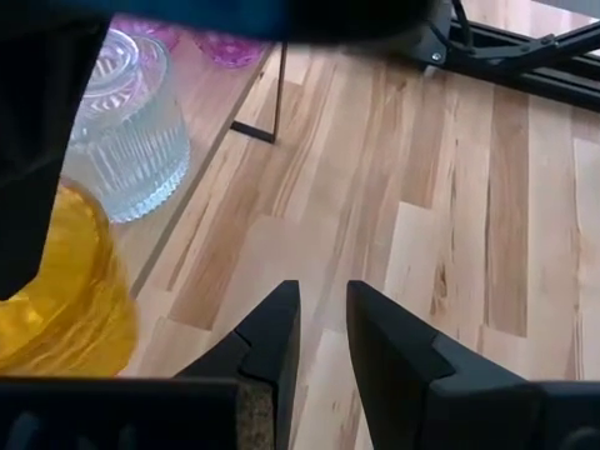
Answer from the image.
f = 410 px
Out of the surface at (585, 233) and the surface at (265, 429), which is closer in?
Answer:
surface at (265, 429)
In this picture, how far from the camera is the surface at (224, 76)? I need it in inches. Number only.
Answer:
10.1
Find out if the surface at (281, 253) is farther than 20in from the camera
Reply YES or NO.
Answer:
NO
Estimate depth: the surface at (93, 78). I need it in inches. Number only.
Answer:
6.1
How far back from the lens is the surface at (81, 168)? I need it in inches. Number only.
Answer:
6.3
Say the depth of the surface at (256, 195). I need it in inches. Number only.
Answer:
15.4
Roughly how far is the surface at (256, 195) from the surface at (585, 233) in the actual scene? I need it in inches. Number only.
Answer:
13.3
